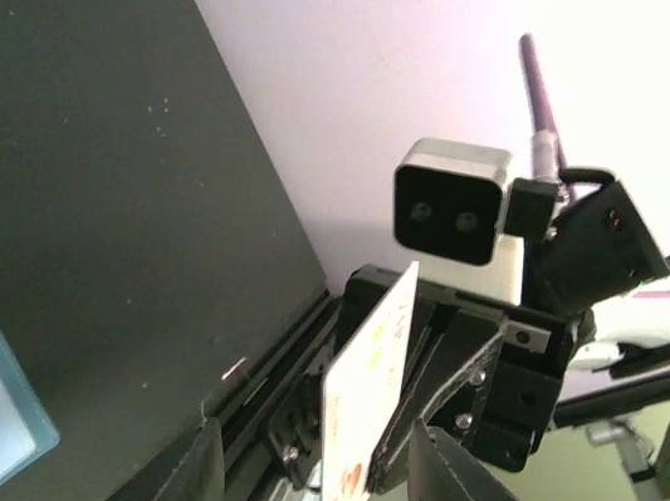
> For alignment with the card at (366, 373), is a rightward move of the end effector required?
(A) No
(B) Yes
(B) Yes
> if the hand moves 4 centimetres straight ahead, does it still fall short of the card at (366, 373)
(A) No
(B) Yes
(A) No
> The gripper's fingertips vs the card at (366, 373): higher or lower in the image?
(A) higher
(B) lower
(B) lower
